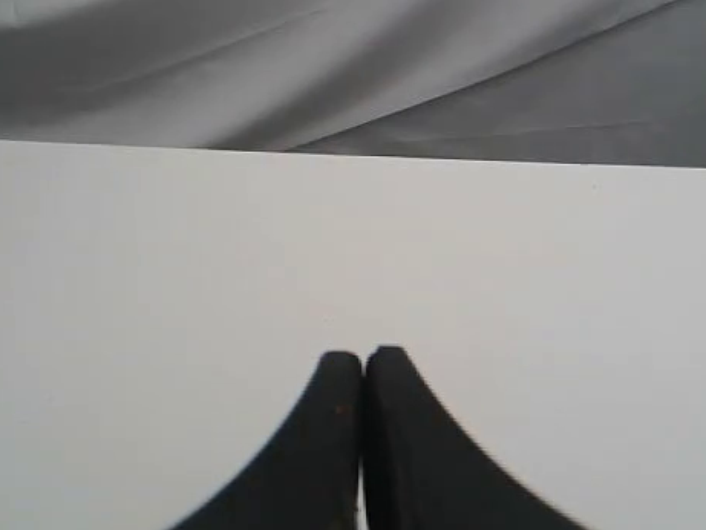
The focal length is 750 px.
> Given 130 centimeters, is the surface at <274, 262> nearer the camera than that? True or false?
True.
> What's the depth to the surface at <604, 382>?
It's about 41.7 centimeters away.
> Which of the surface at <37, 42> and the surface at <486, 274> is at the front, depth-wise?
The nearer one is the surface at <486, 274>.
